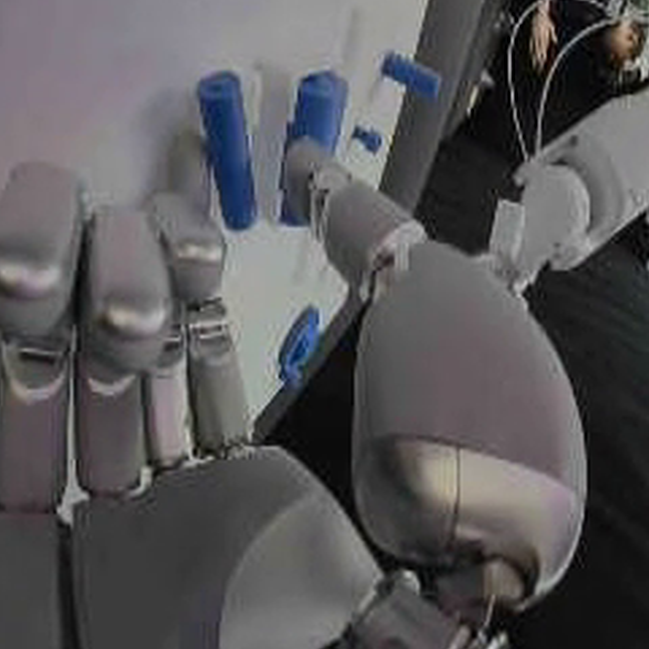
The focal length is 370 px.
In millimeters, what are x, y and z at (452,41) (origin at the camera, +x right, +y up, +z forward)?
(202, 317, 456)

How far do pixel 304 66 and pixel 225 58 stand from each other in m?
0.060

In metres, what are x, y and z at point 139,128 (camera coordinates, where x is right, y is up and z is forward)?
(-0.062, 0.052, 0.104)

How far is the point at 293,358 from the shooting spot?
38.1cm

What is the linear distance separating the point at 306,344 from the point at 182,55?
287mm

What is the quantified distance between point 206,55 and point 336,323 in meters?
0.464

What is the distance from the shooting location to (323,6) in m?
0.158

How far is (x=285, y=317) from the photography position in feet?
1.082

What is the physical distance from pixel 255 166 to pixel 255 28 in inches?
2.27

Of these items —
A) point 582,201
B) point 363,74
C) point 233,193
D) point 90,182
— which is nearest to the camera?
point 90,182

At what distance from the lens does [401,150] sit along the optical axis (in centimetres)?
43.7

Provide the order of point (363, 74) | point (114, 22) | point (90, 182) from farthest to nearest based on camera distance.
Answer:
point (363, 74)
point (90, 182)
point (114, 22)

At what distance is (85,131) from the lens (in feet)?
0.285

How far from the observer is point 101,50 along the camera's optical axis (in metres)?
0.078

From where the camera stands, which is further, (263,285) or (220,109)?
(263,285)

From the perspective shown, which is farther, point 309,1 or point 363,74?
point 363,74

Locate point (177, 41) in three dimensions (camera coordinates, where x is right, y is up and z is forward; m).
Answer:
(-0.048, 0.075, 0.099)

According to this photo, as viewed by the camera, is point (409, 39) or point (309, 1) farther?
point (409, 39)

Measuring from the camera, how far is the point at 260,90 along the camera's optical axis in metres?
0.149

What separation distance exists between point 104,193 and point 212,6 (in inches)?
2.61

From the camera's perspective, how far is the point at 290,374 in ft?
1.266

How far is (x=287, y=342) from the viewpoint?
357 mm

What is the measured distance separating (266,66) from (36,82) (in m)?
0.103
